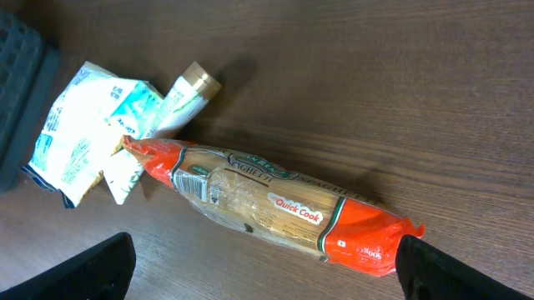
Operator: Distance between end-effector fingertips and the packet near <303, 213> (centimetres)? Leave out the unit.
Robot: 13.6
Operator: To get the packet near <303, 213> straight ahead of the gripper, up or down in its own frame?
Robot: down
